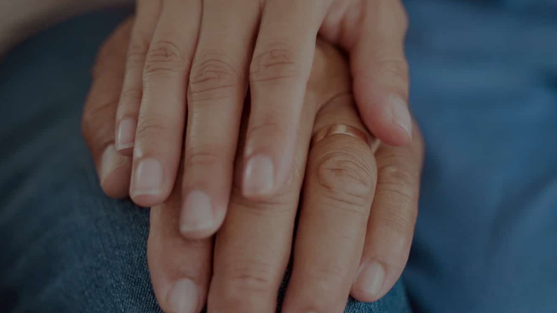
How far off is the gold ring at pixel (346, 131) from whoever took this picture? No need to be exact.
roughly 24 cm

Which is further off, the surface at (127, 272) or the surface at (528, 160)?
the surface at (528, 160)

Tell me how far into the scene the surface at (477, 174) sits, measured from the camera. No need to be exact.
roughly 28 cm

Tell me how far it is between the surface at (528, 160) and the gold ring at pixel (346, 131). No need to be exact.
roughly 8 cm

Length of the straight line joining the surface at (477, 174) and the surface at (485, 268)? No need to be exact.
roughly 4 cm

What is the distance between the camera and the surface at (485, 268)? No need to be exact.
roughly 26 cm

